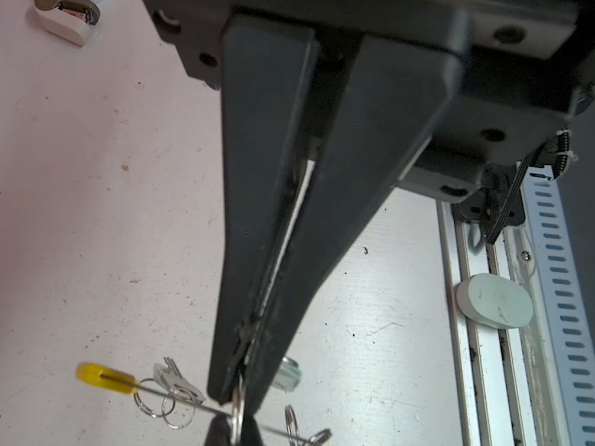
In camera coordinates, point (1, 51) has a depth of 38.8 cm.
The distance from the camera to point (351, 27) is 8.1 cm.
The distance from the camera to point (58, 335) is 31.4 cm.
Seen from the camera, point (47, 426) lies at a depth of 29.1 cm.
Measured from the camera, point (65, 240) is 34.0 cm away.
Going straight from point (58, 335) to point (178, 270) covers 11.4 cm.
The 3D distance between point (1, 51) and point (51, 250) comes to 23.1 cm.
